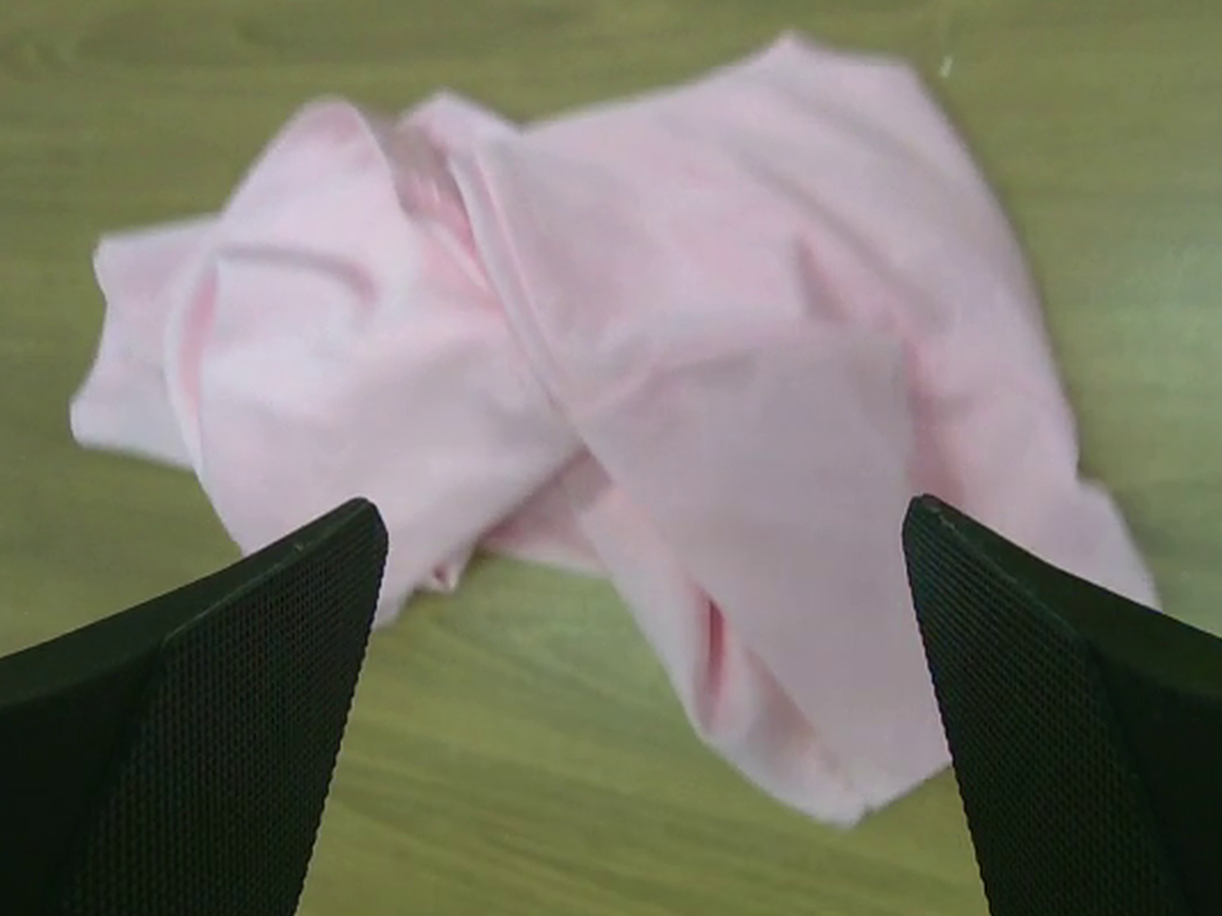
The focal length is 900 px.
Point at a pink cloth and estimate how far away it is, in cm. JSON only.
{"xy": [665, 339], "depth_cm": 22.7}
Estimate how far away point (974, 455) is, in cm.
24.2
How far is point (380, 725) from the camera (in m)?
0.328
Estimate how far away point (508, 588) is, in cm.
30.6
